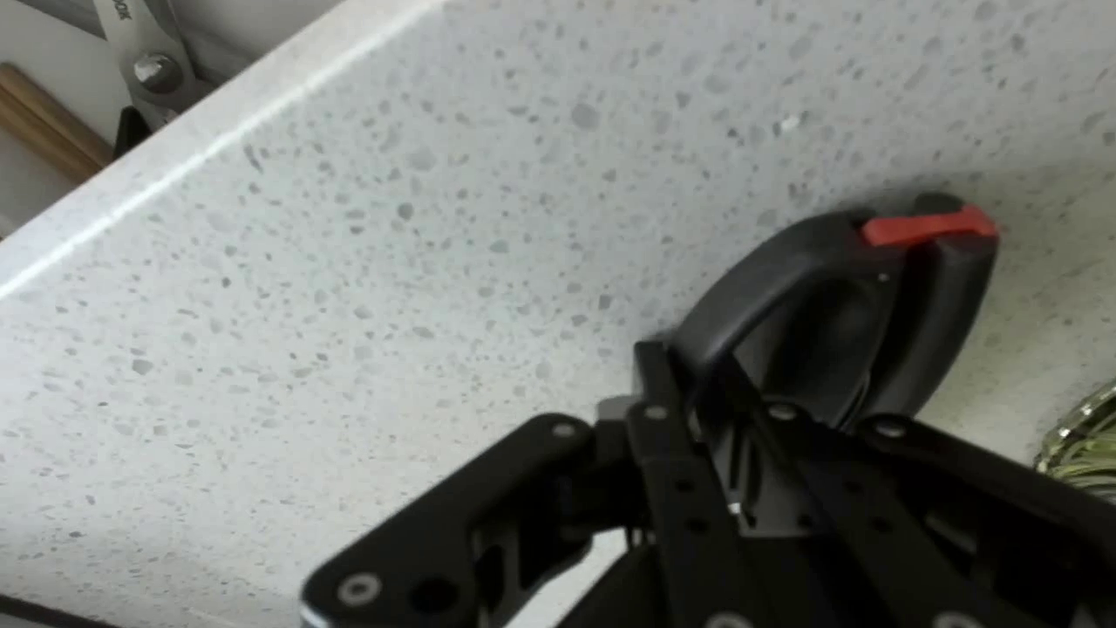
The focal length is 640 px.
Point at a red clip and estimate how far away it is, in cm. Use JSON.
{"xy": [928, 227], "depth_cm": 13.7}
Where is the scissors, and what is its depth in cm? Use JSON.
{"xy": [766, 267], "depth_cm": 14.4}
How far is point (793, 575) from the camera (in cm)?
8.8
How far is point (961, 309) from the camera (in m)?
0.14
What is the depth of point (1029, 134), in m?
0.14
